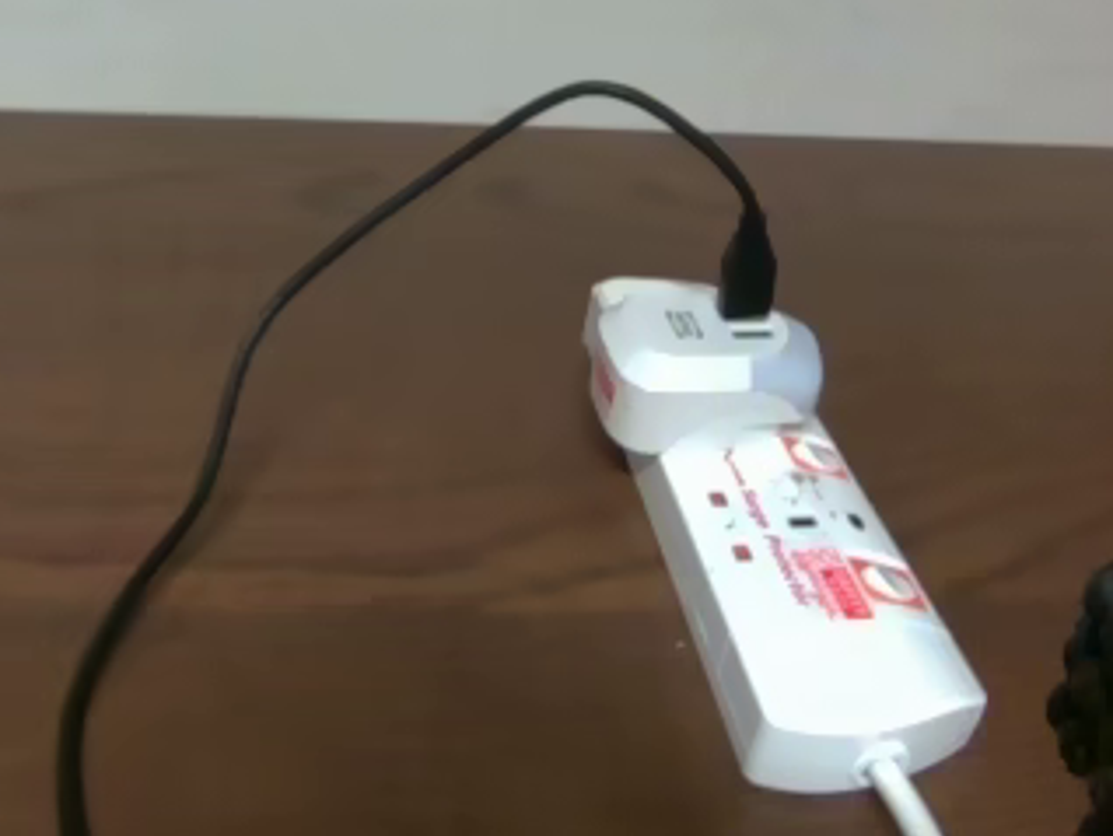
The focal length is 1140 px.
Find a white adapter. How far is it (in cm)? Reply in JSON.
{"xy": [845, 683], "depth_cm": 27.8}
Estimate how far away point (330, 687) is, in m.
0.298
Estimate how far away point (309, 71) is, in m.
0.612
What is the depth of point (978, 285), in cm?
51.9
